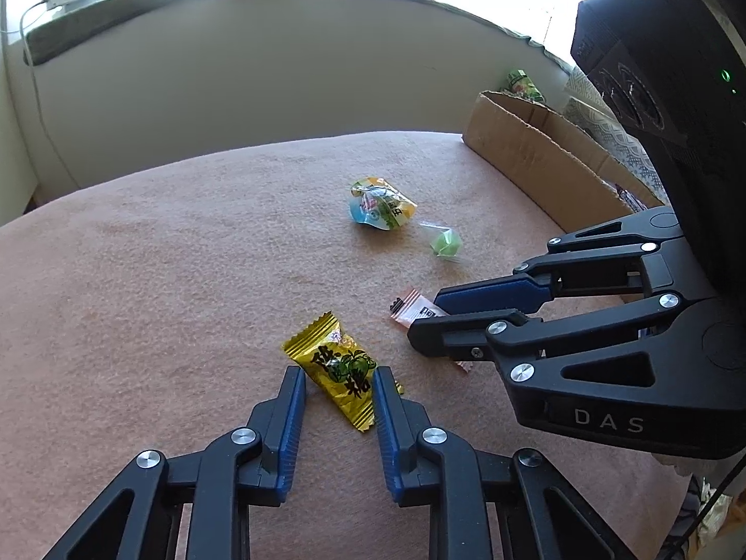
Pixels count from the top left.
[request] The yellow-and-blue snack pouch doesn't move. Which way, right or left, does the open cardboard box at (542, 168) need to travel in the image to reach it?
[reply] Left
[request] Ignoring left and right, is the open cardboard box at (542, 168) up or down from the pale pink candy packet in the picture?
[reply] Up
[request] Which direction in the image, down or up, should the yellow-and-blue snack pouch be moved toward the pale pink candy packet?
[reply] Down
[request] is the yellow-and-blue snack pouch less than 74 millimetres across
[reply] Yes
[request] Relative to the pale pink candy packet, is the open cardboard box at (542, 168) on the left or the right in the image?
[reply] Right
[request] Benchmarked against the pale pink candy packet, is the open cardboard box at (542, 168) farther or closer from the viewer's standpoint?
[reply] Farther
